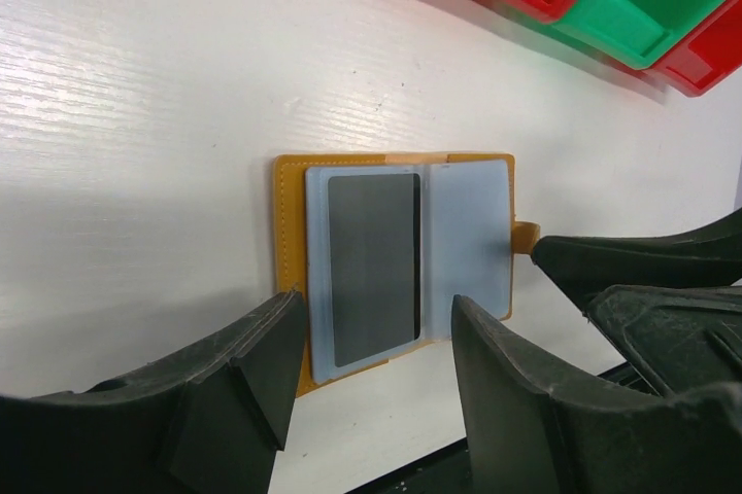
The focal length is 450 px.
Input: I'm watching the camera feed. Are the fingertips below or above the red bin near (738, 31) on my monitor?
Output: below
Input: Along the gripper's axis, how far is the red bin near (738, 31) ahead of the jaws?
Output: about 28.6 cm
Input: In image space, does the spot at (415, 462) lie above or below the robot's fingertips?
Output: below
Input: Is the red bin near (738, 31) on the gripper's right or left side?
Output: right
